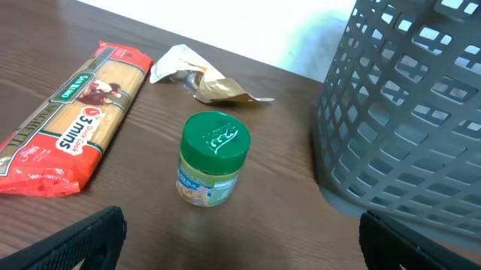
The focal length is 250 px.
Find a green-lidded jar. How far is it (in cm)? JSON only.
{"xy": [213, 160], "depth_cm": 21.1}
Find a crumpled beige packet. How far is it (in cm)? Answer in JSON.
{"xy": [198, 74], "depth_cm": 40.5}
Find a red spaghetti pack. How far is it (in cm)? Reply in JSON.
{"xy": [72, 124], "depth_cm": 26.4}
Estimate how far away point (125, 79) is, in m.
0.360
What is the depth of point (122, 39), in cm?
50.5
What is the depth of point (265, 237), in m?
0.258
